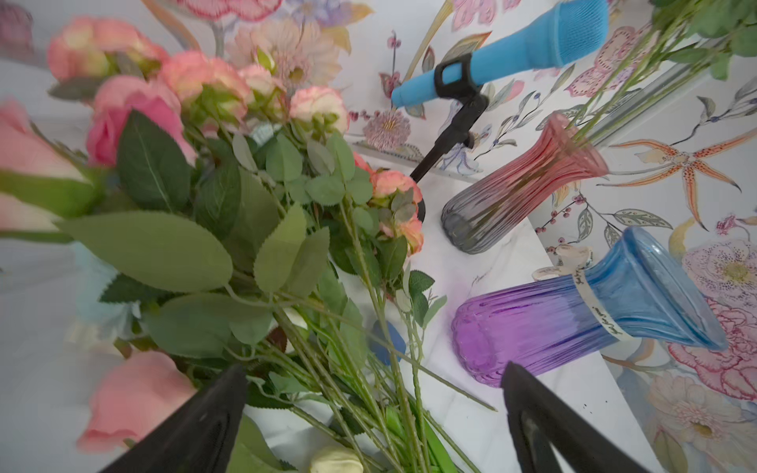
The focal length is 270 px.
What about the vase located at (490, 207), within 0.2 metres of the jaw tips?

nope

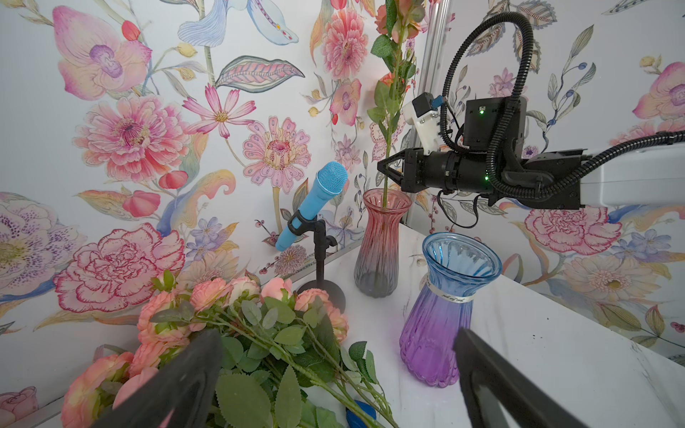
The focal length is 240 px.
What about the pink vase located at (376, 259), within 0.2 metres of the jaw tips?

nope

